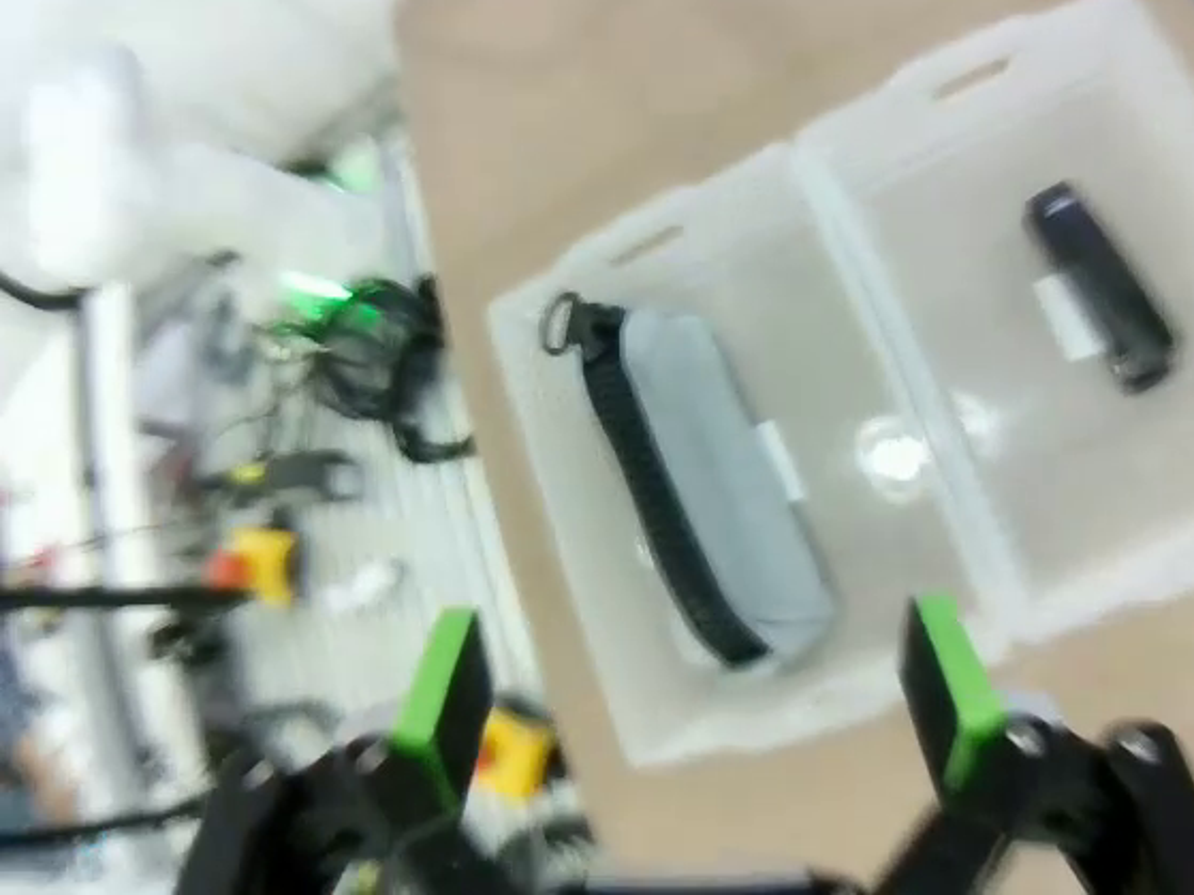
Prompt: For someone standing opposite the camera and facing it, is the pouch to their right or left of the stapler?
Response: right

Prompt: Taking x as the pixel column, increasing rightward, which object would argmax over x return: the stapler or the pouch?
Response: the stapler

